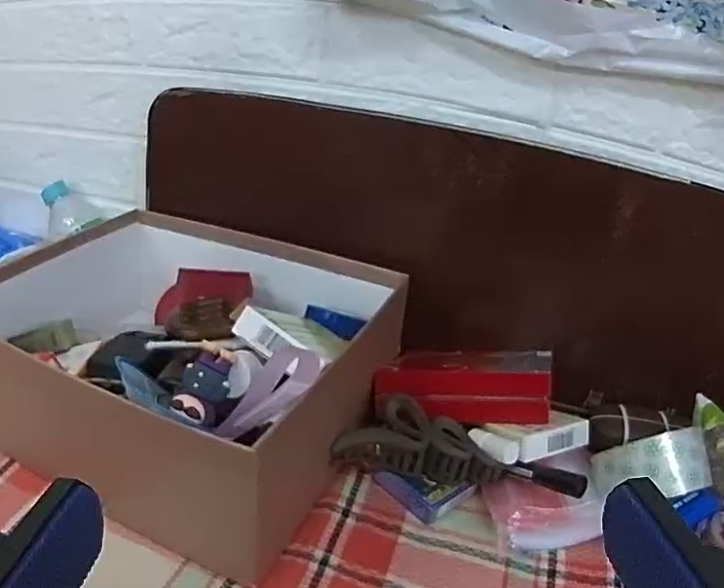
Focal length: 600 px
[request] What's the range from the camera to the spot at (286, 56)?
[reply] 49.2 centimetres.
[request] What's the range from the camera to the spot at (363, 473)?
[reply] 44.7 centimetres.
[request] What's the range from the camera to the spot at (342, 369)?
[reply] 38.2 centimetres.
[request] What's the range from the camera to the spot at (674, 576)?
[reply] 7.8 centimetres.
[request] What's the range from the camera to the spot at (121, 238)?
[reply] 55.0 centimetres.
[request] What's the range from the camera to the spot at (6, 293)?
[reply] 43.5 centimetres.
